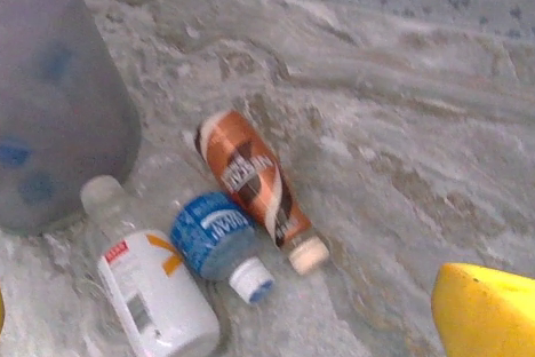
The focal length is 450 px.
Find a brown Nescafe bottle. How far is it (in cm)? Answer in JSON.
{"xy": [240, 159], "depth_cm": 40.0}
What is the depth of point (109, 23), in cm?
67.0
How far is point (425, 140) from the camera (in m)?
0.434
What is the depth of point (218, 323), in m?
0.378
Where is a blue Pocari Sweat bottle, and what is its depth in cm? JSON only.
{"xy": [213, 233], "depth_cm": 35.9}
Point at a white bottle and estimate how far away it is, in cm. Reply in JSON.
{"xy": [169, 322], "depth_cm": 32.3}
